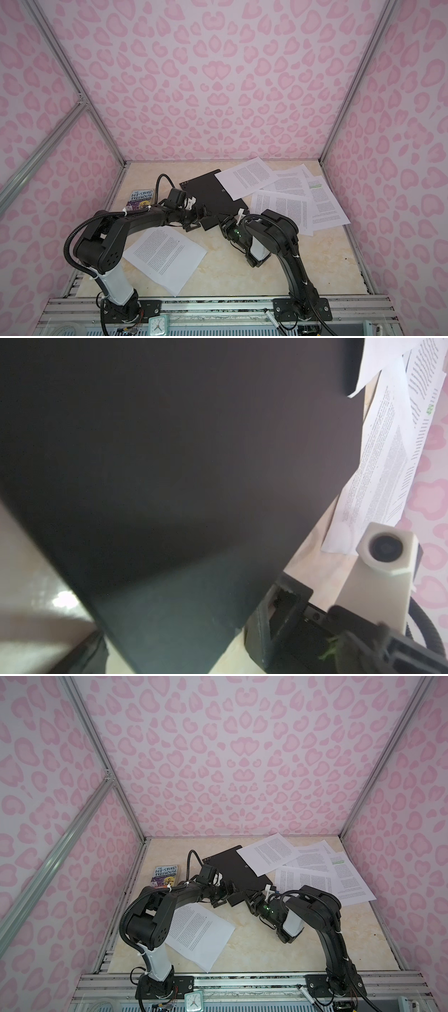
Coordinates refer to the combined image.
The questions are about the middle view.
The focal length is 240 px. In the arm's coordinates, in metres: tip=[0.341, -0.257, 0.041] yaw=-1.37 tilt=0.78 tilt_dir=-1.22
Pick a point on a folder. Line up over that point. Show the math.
Folder: pixel (144, 442)
Going straight down, the gripper lands at: (181, 613)
Offset right in the image ≈ -0.010 m
Offset up in the image ≈ 0.071 m
Image right, in the arm's axes = (cos(yaw), sin(yaw)) = (cos(-1.37), sin(-1.37)) = (0.199, -0.980)
Image up, in the arm's axes = (-sin(yaw), cos(yaw)) = (0.980, 0.199)
Move = offset right × image right + offset up × image up = -0.010 × (0.199, -0.980) + 0.071 × (0.980, 0.199) = (0.068, 0.024) m
Target = tip + move = (0.341, -0.257) + (0.068, 0.024) = (0.409, -0.233) m
Length of the move = √(0.068² + 0.024²) = 0.072 m
Lined up before moving (within 0.02 m)? 0.072 ≥ 0.02, so no
